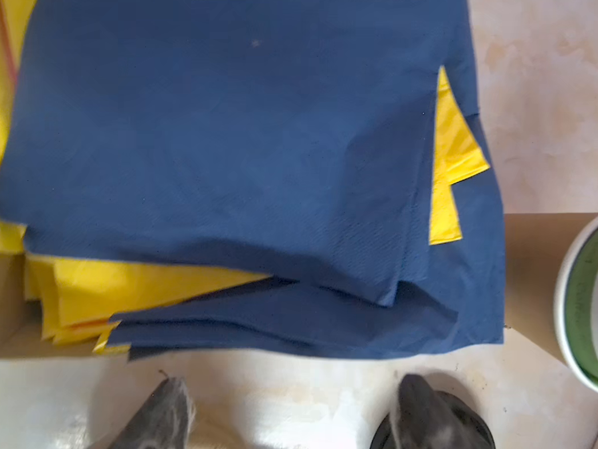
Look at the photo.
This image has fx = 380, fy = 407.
Does the TCP fall short of the blue cloth near [246, 16] after 8 cm along its heading?
Yes
Give the horizontal offset in the image from the fingertips to the blue cloth near [246, 16].
1.8 cm left
Vertically, in the tool's frame, how far is it from the tool tip's line to the blue cloth near [246, 16]?
7.2 cm up
